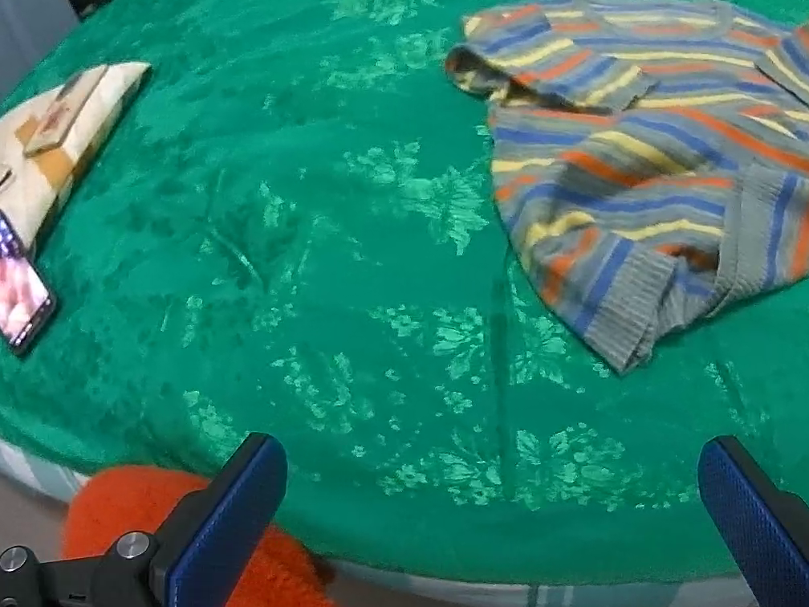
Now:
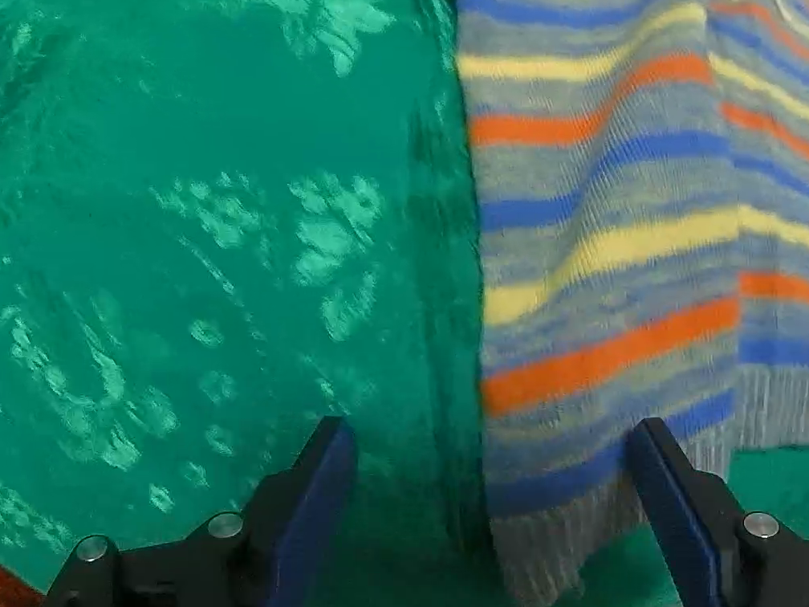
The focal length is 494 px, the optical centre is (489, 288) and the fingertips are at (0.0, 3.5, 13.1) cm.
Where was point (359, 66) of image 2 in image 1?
[468, 249]
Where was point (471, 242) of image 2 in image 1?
[519, 337]
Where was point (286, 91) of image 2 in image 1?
[431, 263]
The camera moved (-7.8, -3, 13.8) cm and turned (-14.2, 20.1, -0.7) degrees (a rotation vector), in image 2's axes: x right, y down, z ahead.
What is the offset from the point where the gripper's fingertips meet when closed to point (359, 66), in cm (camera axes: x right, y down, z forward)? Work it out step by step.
In image 1: (468, 249)
Lens distortion: too large to triangulate
Depth by eye ≈ 15.0 cm
Right of the camera ≈ -4.4 cm
Down from the camera ≈ -7.5 cm
Offset = (right, down, depth) - fingertips = (-4.4, -7.5, 15.0) - (0.0, 3.5, 13.1) = (-4.4, -11.0, 1.9) cm
Between the fingers? no
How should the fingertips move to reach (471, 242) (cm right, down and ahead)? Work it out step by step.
In image 1: (519, 337)
Lens distortion: small
Without the rotation = (519, 337) rotated by (14.2, -20.1, 0.7) degrees = (340, 211)
Parallax in x = 340 - 471 = -131 px
Pixels from centre = 340 - 489 = -149 px
Depth = (focal length * move right - pixels from centre * move ahead) / parallax = (494 * (-7.8) - (-149) * 13.8) / (-131) = (-3853.2 - (-2056.2)) / (-131) = -1797 / (-131) = 13.7 cm
Right of the camera = (x - centre x) * depth / focal length = (471 - 489) * 13.7 / 494 = -0.5 cm
Down from the camera = (y - centre y) * depth / focal length = (242 - 288) * 13.7 / 494 = -1.3 cm
Offset = (right, down, depth) - fingertips = (-0.5, -1.3, 13.7) - (0.0, 3.5, 13.1) = (-0.5, -4.8, 0.6) cm
Between the fingers? no
